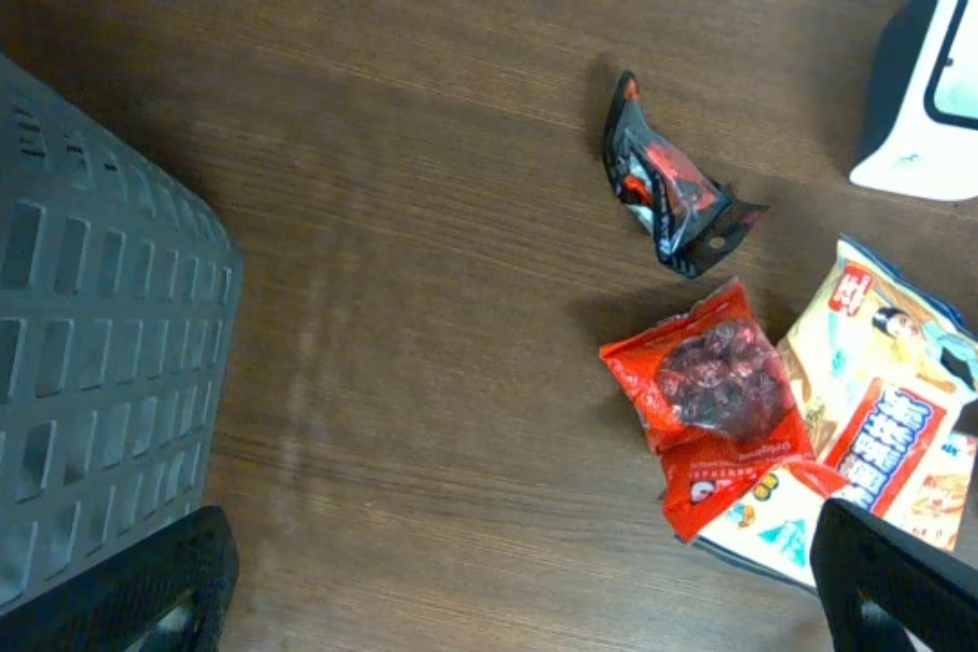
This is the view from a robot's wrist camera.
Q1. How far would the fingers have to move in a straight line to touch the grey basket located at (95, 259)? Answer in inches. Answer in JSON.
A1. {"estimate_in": 8.2}

